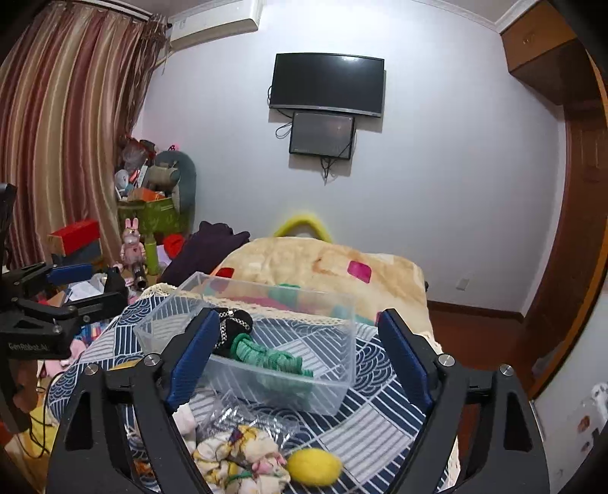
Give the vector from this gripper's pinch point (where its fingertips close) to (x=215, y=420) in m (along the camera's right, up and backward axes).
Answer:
(-0.082, -0.130, -0.050)

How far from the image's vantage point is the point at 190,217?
1.777 meters

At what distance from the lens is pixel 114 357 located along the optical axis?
252mm

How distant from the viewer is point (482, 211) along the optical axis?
1.272 meters

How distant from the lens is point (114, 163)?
1414 mm

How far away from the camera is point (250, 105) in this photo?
55.39 inches

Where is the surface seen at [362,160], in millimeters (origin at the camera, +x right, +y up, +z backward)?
(418, 585, -1387)

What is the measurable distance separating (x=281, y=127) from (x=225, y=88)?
57.3cm

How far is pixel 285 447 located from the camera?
17.6 centimetres

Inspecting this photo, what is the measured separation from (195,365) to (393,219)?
5.135ft

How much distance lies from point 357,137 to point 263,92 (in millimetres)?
722

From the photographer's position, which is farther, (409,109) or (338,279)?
(409,109)

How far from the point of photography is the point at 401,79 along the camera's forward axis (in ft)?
3.679

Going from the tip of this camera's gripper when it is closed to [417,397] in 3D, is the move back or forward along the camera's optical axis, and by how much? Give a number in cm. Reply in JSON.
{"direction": "back", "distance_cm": 6.4}

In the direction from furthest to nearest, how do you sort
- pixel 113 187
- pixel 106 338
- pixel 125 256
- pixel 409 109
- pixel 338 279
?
1. pixel 113 187
2. pixel 409 109
3. pixel 125 256
4. pixel 338 279
5. pixel 106 338

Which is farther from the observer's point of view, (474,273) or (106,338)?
(474,273)

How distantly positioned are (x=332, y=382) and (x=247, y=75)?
6.057 ft

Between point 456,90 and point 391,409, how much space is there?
1812 millimetres

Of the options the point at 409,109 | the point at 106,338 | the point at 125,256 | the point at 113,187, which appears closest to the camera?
the point at 106,338

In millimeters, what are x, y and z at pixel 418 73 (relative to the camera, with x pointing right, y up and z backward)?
(810, 1190, -1069)

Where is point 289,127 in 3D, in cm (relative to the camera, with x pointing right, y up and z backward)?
(-5.3, 83.7, -141.5)

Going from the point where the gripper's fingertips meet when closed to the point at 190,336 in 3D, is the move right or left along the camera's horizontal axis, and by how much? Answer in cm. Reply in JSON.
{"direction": "left", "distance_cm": 4.5}

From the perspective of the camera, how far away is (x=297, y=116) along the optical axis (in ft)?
4.311

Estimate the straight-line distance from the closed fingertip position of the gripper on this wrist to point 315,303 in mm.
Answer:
223

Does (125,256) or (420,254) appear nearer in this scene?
(125,256)

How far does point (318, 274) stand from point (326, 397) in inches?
21.05

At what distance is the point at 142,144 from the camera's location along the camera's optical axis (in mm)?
1494
